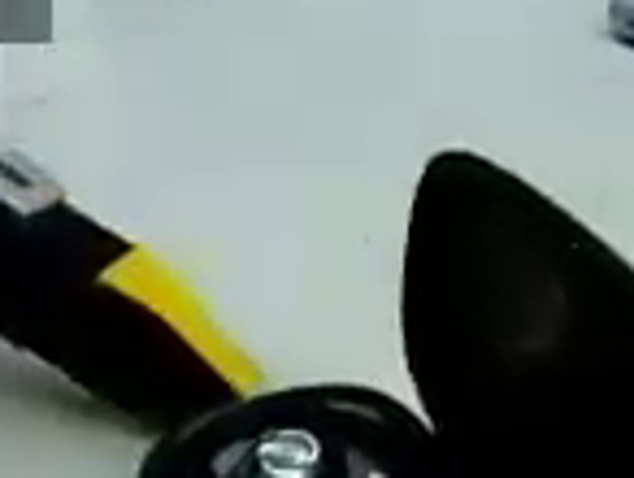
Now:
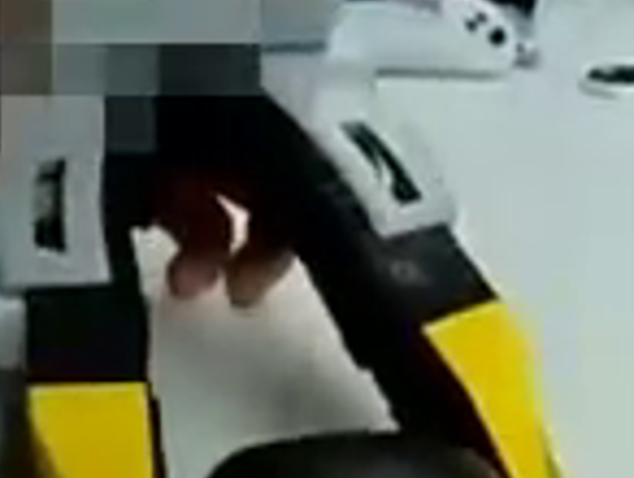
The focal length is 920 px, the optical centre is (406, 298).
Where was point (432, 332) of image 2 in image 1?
moved
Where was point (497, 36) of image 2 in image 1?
out of view
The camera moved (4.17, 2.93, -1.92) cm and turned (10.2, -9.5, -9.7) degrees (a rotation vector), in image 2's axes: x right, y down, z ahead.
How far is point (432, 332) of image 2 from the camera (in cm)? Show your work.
Same point in image 1: it moved, so can't triangulate
Depth ≈ 17.1 cm
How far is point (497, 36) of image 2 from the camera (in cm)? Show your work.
Same point in image 1: out of view, so can't triangulate
Depth ≈ 65.9 cm
